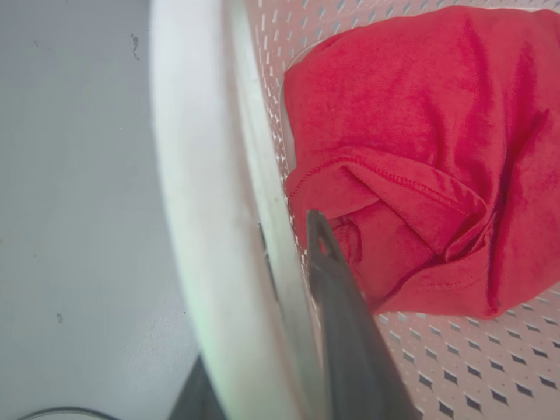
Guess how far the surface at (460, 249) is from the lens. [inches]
6.1 in
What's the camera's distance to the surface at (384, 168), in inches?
6.0 in
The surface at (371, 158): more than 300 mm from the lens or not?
No
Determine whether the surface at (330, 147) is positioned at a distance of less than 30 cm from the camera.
Yes
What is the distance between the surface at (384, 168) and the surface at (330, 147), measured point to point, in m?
0.036 m
